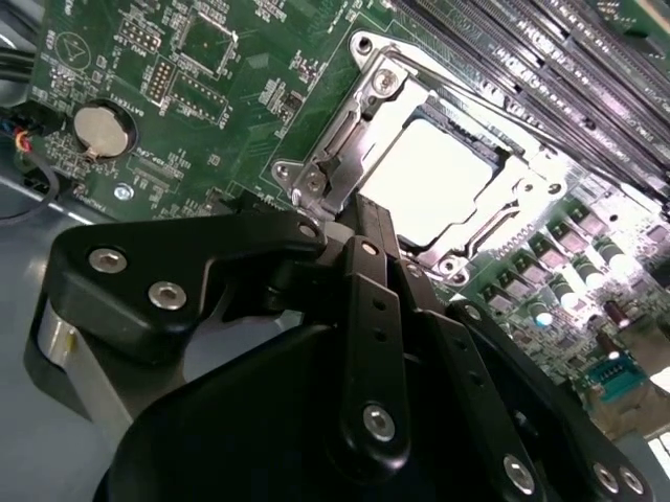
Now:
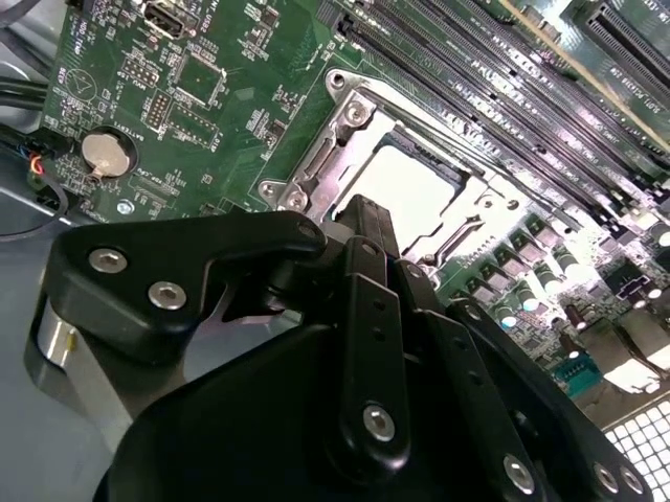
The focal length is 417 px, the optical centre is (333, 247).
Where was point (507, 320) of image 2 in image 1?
[541, 317]
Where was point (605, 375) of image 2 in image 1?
[648, 378]
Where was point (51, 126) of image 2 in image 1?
[40, 99]
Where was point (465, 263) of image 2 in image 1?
[497, 254]
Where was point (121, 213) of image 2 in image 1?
[119, 199]
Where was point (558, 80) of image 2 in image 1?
[617, 41]
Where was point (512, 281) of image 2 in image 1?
[548, 275]
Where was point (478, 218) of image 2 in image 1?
[516, 203]
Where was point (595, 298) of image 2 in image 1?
[638, 293]
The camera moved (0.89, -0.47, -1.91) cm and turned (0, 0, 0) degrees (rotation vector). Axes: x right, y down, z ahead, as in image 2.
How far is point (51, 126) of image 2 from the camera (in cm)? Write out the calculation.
Same point in image 1: (40, 99)
Lens distortion: small
With the camera's turn undone = (40, 99) rotated by (0, 0, 0) degrees = (40, 99)
Disparity in y = 99 - 126 = -27 px
Pixels from centre = 99 - 247 = -148 px
Depth = (focal length · move down - pixels from centre · move ahead) / disparity = (417 · (-0.47) - (-148) · (-1.91)) / (-27) = (-195.99 - 282.68) / (-27) = -478.67 / (-27) = 17.7 cm
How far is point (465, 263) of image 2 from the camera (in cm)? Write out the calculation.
Same point in image 1: (497, 254)
Lens distortion: small
With the camera's turn undone = (497, 254) rotated by (0, 0, 0) degrees = (497, 254)
Disparity in x = 497 - 465 = 32 px
Pixels from centre = 497 - 333 = 164 px
Depth = (focal length · move right - pixels from centre · move ahead) / disparity = (417 · 0.89 - 164 · (-1.91)) / 32 = (371.13 - (-313.24)) / 32 = 684.37 / 32 = 21.4 cm
